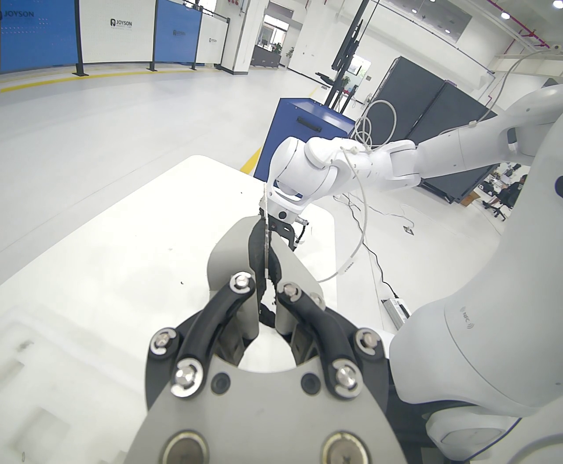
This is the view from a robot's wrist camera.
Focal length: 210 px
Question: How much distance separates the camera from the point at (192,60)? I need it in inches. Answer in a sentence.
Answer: The camera sees the point at (192,60) at a depth of 167.8 in.

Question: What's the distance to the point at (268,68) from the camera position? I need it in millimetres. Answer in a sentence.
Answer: The estimated depth of the point at (268,68) from the camera is 6283 mm.

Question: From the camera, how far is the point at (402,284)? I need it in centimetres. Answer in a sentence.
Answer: The range from the camera to the point at (402,284) is 166.8 cm.

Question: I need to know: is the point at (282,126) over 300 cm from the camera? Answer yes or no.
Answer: no

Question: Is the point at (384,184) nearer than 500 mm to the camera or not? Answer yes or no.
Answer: yes

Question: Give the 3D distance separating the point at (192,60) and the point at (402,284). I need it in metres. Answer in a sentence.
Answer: The point at (192,60) and the point at (402,284) sit about 5.548 m from each other.

